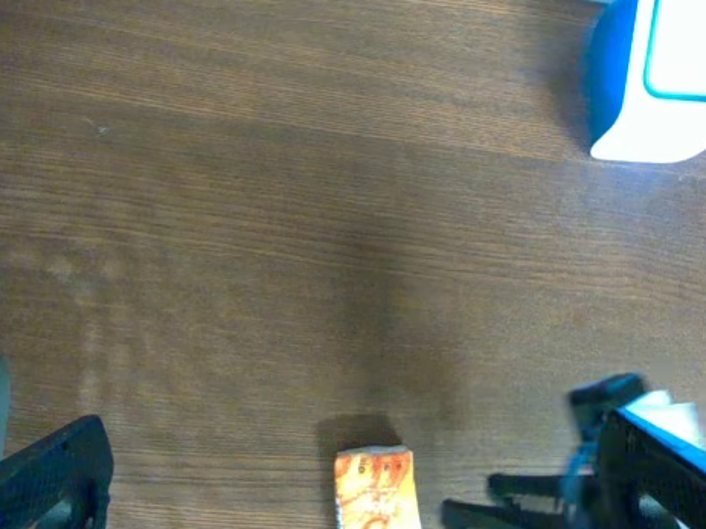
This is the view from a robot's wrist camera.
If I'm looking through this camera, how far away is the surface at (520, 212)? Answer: 0.392 m.
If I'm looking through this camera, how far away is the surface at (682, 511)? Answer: 0.071 m.
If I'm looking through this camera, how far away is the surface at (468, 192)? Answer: 0.391 m.
